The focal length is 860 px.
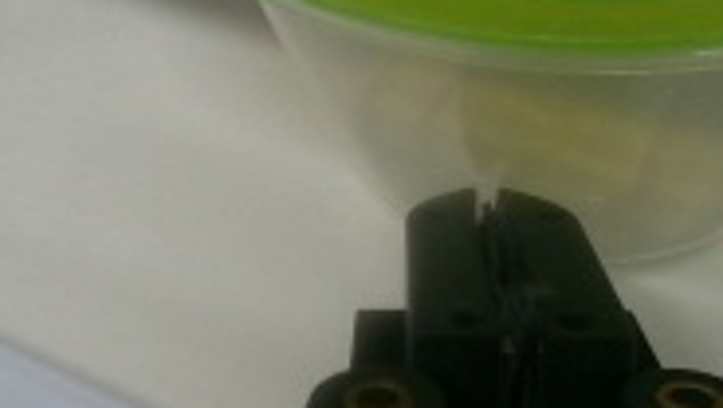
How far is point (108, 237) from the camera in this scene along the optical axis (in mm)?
148

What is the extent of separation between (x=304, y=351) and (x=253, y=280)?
16 mm

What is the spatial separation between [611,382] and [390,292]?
0.055m

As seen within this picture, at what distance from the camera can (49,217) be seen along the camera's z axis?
0.152m

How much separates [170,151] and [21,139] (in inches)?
1.22

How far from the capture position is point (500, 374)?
78 mm

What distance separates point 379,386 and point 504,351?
0.012 meters

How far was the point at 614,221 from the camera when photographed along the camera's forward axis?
12.8cm

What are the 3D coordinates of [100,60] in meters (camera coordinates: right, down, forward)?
(-0.052, -0.029, 0.175)

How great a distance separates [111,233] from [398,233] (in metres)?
0.050

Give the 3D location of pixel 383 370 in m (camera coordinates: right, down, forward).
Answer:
(0.002, 0.015, 0.076)

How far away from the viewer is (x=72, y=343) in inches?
5.36

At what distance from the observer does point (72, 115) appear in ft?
0.548

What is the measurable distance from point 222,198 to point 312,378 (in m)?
0.039

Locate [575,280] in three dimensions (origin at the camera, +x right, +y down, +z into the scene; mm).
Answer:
(21, 8, 83)

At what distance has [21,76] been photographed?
0.578ft

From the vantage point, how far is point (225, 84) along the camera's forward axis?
166mm

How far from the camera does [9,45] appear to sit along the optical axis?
0.183m
